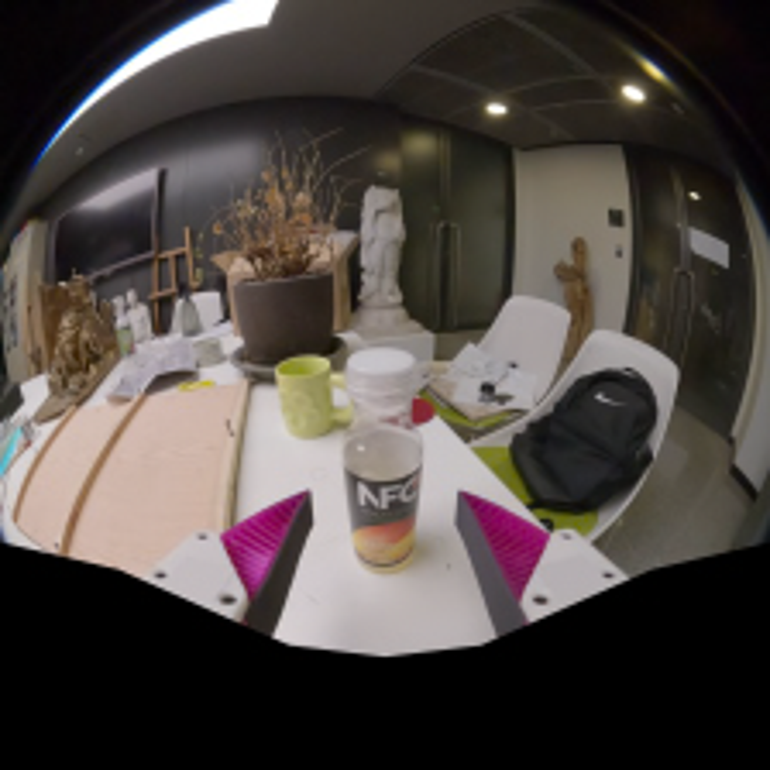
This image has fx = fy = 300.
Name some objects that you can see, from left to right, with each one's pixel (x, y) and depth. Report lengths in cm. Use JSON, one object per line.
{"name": "white chair", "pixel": [207, 304], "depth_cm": 166.6}
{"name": "dark plant pot", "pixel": [280, 321], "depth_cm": 54.3}
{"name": "green mug", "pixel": [307, 386], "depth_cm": 38.1}
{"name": "white lidded jar", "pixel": [383, 448], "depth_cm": 17.9}
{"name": "white stone statue", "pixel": [383, 228], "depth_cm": 212.0}
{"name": "white chair", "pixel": [527, 331], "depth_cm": 118.5}
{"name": "brown wooden sculpture", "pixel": [575, 276], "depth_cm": 259.3}
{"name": "black backpack", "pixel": [592, 445], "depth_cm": 59.8}

